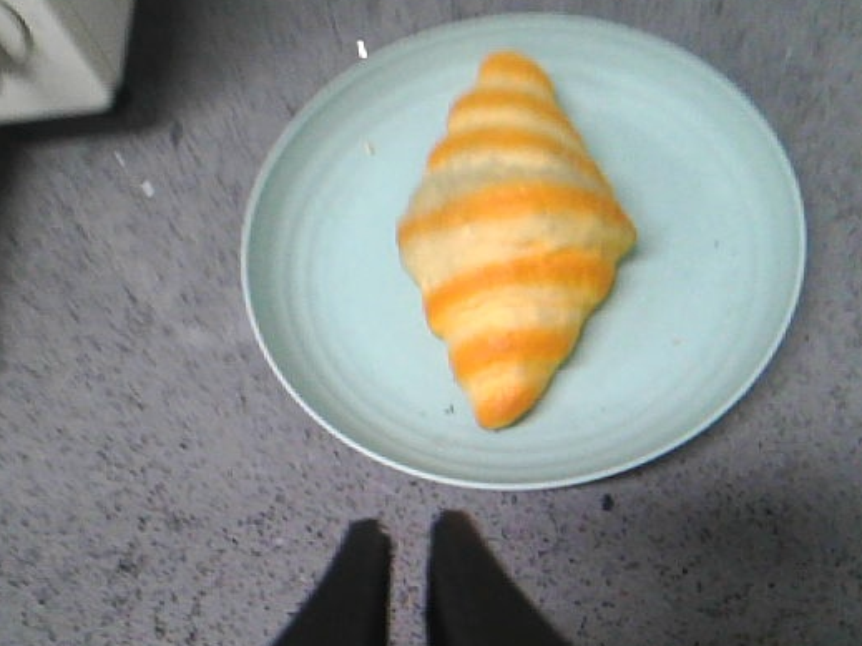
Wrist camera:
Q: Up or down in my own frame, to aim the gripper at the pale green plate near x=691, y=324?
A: down
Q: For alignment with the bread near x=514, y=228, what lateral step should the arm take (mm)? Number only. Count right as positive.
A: 35
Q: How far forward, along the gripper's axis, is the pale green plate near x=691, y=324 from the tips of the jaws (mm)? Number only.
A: 179
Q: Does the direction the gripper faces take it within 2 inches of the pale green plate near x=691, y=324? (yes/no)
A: No.
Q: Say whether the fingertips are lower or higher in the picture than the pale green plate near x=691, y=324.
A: Lower.
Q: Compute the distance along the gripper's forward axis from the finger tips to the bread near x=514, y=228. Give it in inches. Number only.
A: 6.6
